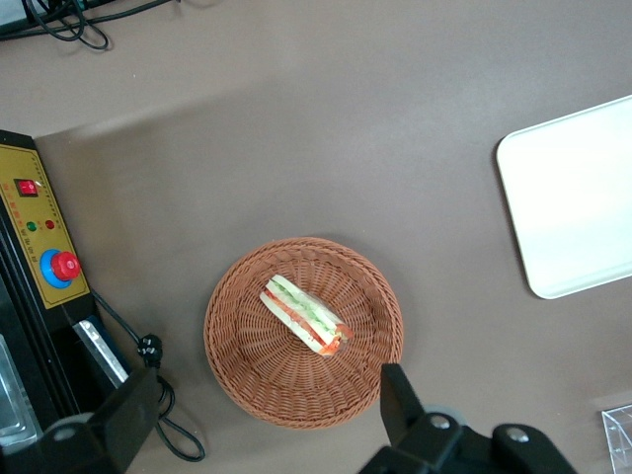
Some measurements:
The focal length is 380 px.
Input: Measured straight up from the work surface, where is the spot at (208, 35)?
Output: 0.0 centimetres
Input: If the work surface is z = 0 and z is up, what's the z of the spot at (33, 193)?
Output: 6.5 centimetres
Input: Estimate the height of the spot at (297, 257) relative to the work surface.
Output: 1.8 centimetres
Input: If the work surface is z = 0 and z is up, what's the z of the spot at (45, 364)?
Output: 15.1 centimetres
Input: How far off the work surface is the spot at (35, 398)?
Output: 16.3 centimetres
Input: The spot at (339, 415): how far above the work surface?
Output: 5.6 centimetres
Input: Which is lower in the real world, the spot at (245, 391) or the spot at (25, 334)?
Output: the spot at (245, 391)
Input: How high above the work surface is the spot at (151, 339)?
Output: 2.2 centimetres
